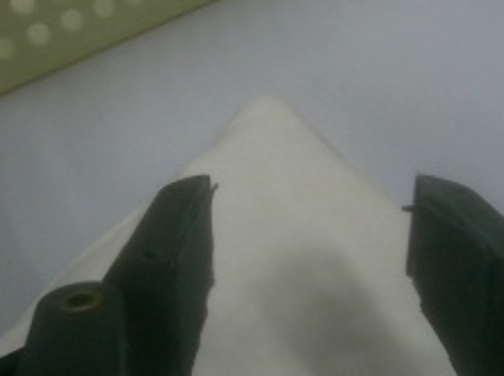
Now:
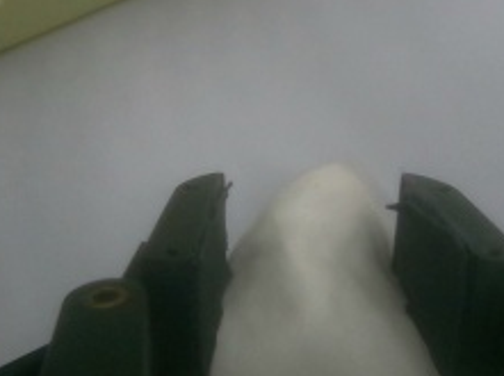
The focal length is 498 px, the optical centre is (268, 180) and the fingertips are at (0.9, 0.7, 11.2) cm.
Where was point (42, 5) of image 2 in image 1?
[74, 42]
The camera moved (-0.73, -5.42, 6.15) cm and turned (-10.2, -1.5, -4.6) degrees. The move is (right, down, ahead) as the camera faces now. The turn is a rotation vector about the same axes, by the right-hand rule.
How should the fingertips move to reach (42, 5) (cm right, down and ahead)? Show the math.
Same point in image 1: (74, 42)
Lens distortion: small
Corrected for the turn = (74, 42) rotated by (10.2, 1.5, 4.6) degrees = (92, -74)
Parallax in y = -74 − 5 = -79 px
Pixels from centre = -74 − 180 = -254 px
Depth = (focal length × move down − pixels from centre × move ahead) / parallax = (498 × (-5.42) − (-254) × 6.15) / (-79) = (-2699.16 − (-1562.1)) / (-79) = -1137.06 / (-79) = 14.4 cm
Right of the camera = (x − centre x) × depth / focal length = (42 − 268) × 14.4 / 498 = -6.5 cm
Down from the camera = (y − centre y) × depth / focal length = (5 − 180) × 14.4 / 498 = -5.1 cm
From the fingertips = (right, down, depth) − fingertips = (-6.5, -5.1, 14.4) − (0.9, 0.7, 11.2) = (-7.4, -5.8, 3.2) cm
Is that point where the fingertips would close? no
